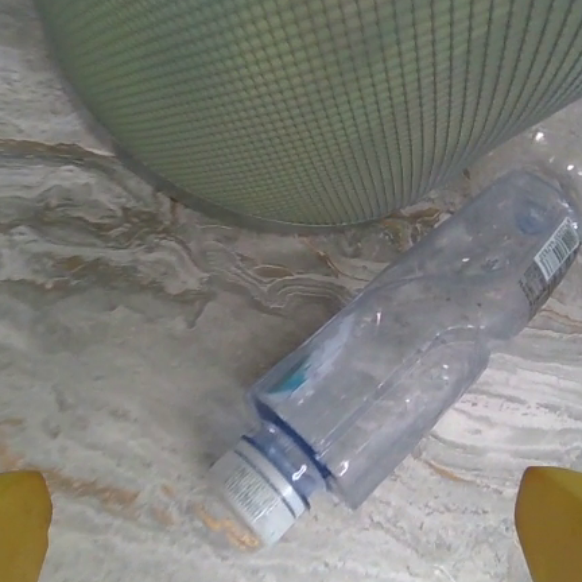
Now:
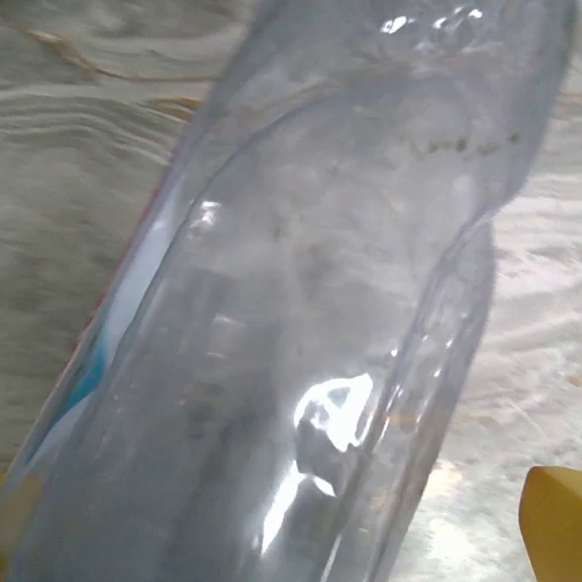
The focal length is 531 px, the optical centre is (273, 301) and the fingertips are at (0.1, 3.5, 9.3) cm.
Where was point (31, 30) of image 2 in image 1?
[315, 249]
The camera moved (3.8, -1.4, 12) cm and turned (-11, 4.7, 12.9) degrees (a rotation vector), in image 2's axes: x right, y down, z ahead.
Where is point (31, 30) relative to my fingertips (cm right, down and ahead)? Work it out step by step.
In image 1: (315, 249)
Lens distortion: small
Without the rotation = (315, 249) rotated by (11, -4.7, -12.9) degrees = (247, 140)
Disparity in x = 247 - 31 = 216 px
Pixels from centre = 247 - 273 = -26 px
Depth = (focal length * move right - pixels from centre * move ahead) / disparity = (531 * 3.8 - (-26) * 12) / 216 = (2017.8 - (-312)) / 216 = 2329.8 / 216 = 10.8 cm
Right of the camera = (x - centre x) * depth / focal length = (31 - 273) * 10.8 / 531 = -4.9 cm
Down from the camera = (y - centre y) * depth / focal length = (30 - 301) * 10.8 / 531 = -5.5 cm
From the fingertips = (right, down, depth) - fingertips = (-4.9, -5.5, 10.8) - (0.1, 3.5, 9.3) = (-5.0, -9.0, 1.5) cm
Would the fingertips close on that exact spot? no
